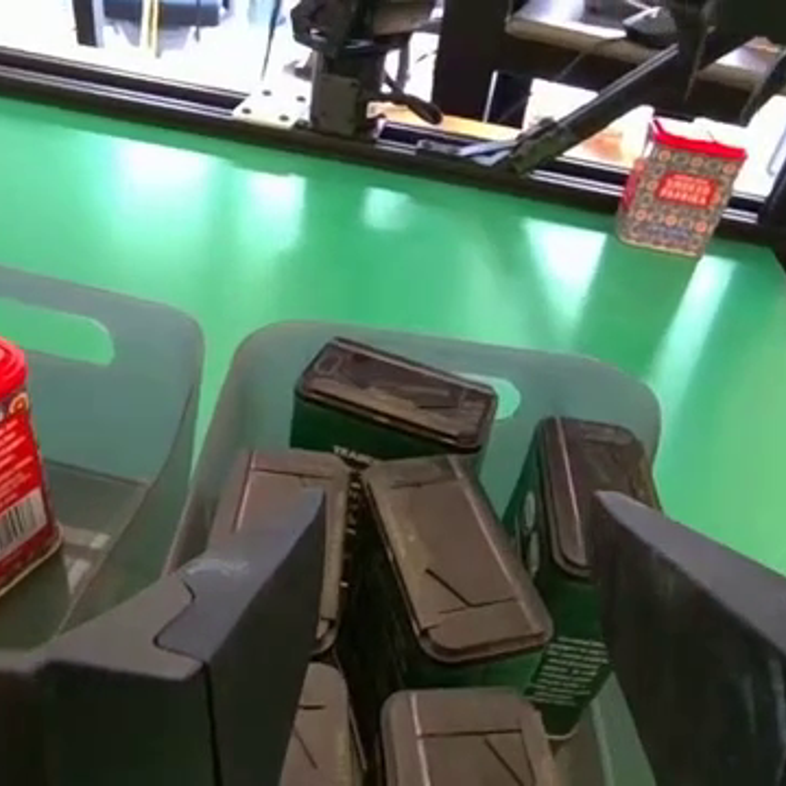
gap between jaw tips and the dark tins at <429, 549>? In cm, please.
5.0
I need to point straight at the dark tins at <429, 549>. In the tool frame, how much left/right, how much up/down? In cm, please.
0.1 to the right, 3.0 down
